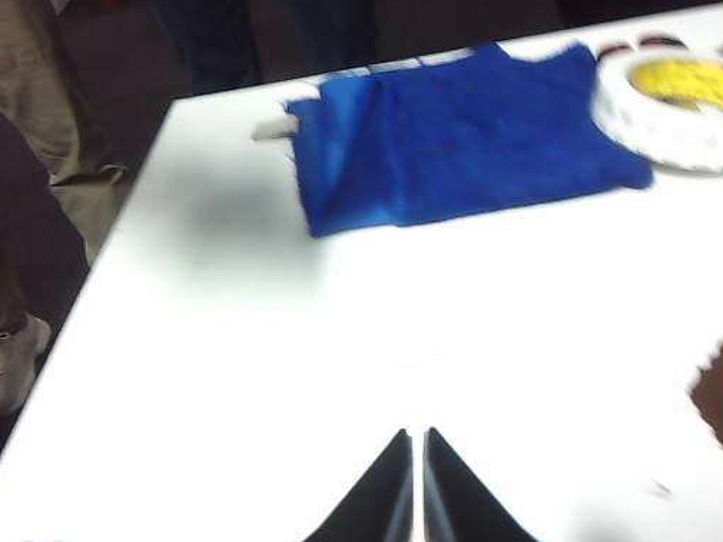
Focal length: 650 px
**How far from the camera would you say the surface at (x=546, y=140) is? Answer in centimeters.**
38.8 cm

**The surface at (x=132, y=269) vs the surface at (x=516, y=273): is the first one nearer the camera?**
No

**Pick the farther one: the surface at (x=218, y=346) or the surface at (x=710, y=37).**
The surface at (x=710, y=37)

**Let me know the depth of the surface at (x=275, y=315). Answer in centimeters.**
35.5 cm

**Range to the surface at (x=435, y=448)? Answer in centimeters.**
9.9 cm

